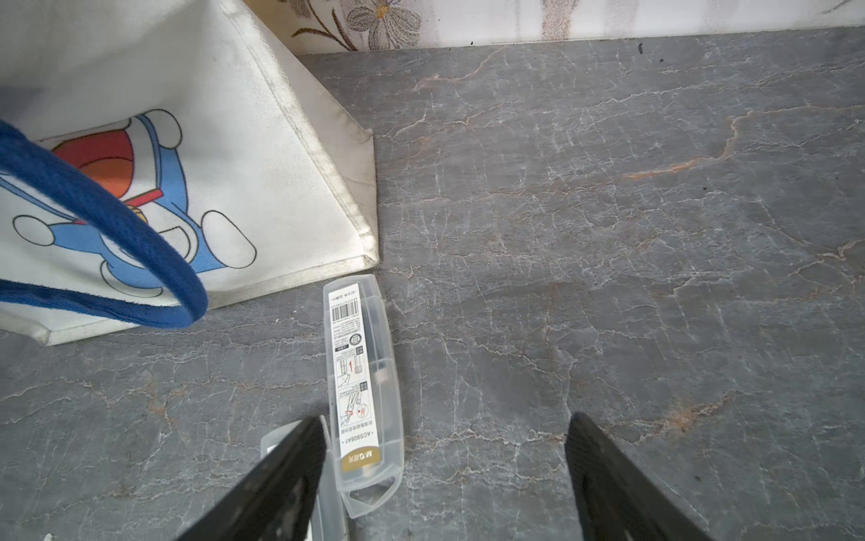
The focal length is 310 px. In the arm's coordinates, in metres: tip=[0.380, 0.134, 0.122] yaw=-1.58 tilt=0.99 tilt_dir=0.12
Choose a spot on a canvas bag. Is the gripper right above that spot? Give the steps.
Canvas bag: at (175, 107)
Where the gripper would land: (474, 443)
Offset right in the image ≈ -0.137 m
Offset up in the image ≈ 0.142 m
Image right, in the arm's axes = (cos(yaw), sin(yaw)) = (cos(-1.58), sin(-1.58)) = (-0.009, -1.000)
Image up, in the arm's axes = (-sin(yaw), cos(yaw)) = (1.000, -0.009)
Move = offset right * image right + offset up * image up = -0.137 * (-0.009, -1.000) + 0.142 * (1.000, -0.009) = (0.143, 0.136) m
Target = tip + move = (0.380, 0.134) + (0.143, 0.136) = (0.523, 0.270) m
Length of the move = sqrt(0.143^2 + 0.136^2) = 0.197 m
Lined up (within 0.02 m)? 0.197 >= 0.02, so no
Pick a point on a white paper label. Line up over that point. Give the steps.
White paper label: at (356, 414)
Where the gripper would land: (474, 443)
Offset right in the image ≈ -0.073 m
Offset up in the image ≈ 0.014 m
Image right, in the arm's axes = (cos(yaw), sin(yaw)) = (cos(-1.58), sin(-1.58)) = (-0.009, -1.000)
Image up, in the arm's axes = (-sin(yaw), cos(yaw)) = (1.000, -0.009)
Move = offset right * image right + offset up * image up = -0.073 * (-0.009, -1.000) + 0.014 * (1.000, -0.009) = (0.015, 0.073) m
Target = tip + move = (0.380, 0.134) + (0.015, 0.073) = (0.395, 0.207) m
Length of the move = sqrt(0.015^2 + 0.073^2) = 0.075 m
Lined up to begin with (within 0.02 m)? 0.075 >= 0.02, so no
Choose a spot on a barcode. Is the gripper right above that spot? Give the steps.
Barcode: at (343, 310)
Where the gripper would land: (474, 443)
Offset right in the image ≈ -0.090 m
Offset up in the image ≈ 0.079 m
Image right, in the arm's axes = (cos(yaw), sin(yaw)) = (cos(-1.58), sin(-1.58)) = (-0.009, -1.000)
Image up, in the arm's axes = (-sin(yaw), cos(yaw)) = (1.000, -0.009)
Move = offset right * image right + offset up * image up = -0.090 * (-0.009, -1.000) + 0.079 * (1.000, -0.009) = (0.080, 0.089) m
Target = tip + move = (0.380, 0.134) + (0.080, 0.089) = (0.460, 0.223) m
Length of the move = sqrt(0.080^2 + 0.089^2) = 0.120 m
Lined up (within 0.02 m)? 0.120 >= 0.02, so no
